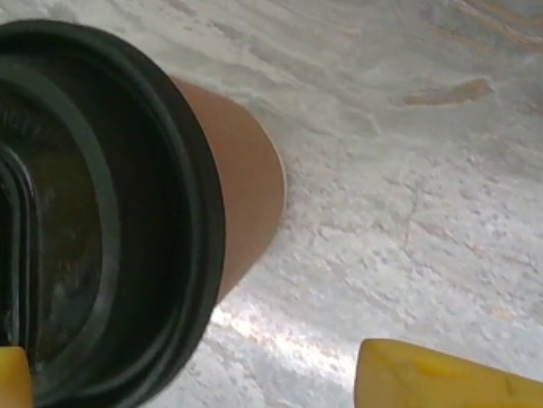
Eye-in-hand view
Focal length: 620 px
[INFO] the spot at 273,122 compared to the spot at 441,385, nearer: the spot at 441,385
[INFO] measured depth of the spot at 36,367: 113 mm
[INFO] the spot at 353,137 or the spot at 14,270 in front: the spot at 14,270
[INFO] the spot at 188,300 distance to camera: 115 mm
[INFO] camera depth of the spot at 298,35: 202 mm
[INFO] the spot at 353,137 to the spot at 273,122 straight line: 27 mm
